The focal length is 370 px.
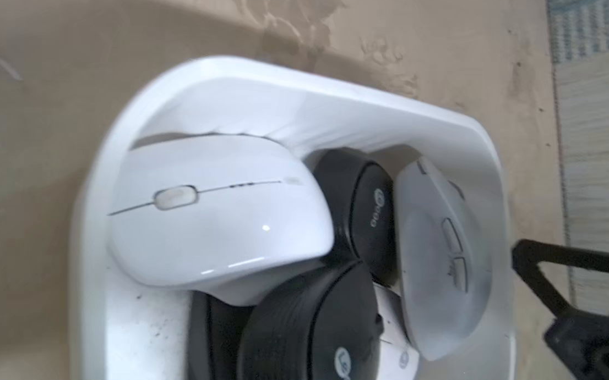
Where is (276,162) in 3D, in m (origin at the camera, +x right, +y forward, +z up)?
(-0.013, 0.154, 0.011)

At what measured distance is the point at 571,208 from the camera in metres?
0.62

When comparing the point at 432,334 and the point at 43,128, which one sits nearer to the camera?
the point at 43,128

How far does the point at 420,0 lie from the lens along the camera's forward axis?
0.33 m

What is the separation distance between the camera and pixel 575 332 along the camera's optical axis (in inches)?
6.66

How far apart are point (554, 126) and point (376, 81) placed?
1.291ft

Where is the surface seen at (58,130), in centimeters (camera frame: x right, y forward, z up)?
(-9.1, 12.2, 2.1)

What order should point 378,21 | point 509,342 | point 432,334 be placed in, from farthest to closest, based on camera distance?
point 378,21 > point 509,342 > point 432,334

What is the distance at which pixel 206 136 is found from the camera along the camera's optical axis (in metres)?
0.14

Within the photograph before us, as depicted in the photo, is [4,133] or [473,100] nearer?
[4,133]

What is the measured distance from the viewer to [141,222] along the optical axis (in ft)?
0.39

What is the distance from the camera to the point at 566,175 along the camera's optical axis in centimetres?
62.7

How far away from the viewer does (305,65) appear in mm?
225

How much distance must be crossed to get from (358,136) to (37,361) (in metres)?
0.17

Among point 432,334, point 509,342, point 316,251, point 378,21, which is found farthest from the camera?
point 378,21

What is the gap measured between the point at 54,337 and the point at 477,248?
0.678 feet

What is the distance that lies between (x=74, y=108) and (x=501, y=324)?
245 millimetres

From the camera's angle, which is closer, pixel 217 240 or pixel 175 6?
pixel 217 240

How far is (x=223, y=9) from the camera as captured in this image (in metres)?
0.18

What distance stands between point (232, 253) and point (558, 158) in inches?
22.08

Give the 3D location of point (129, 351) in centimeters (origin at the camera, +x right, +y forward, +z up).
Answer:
(-7.0, 13.5, -6.1)

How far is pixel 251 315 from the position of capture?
0.488 ft

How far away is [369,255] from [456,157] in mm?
74
